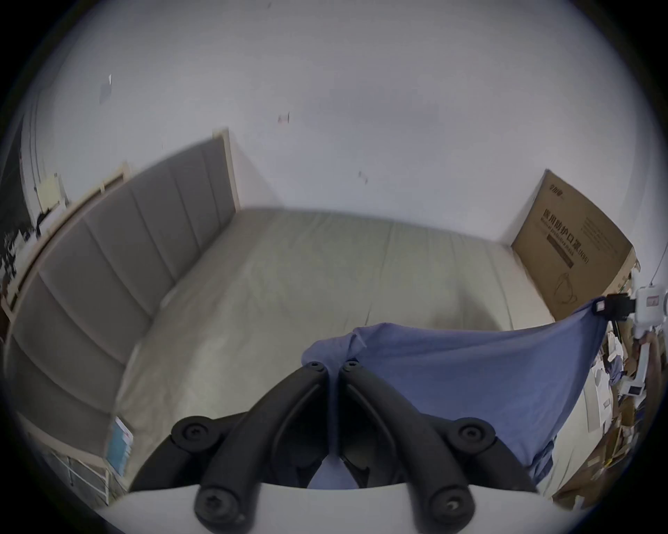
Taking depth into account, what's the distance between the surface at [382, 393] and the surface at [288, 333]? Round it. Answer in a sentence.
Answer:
A string stretched from the surface at [382, 393] to the surface at [288, 333] would measure 40 cm.
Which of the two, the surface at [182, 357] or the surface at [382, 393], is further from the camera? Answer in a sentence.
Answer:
Measured from the camera, the farther of the surface at [182, 357] and the surface at [382, 393] is the surface at [182, 357].
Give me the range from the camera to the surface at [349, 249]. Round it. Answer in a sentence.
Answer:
The scene depth at the surface at [349, 249] is 66 cm.
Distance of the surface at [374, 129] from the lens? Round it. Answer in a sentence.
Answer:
The range from the camera to the surface at [374, 129] is 61 cm.
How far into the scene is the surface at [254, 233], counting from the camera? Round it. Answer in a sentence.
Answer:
The image puts the surface at [254, 233] at a depth of 70 cm.
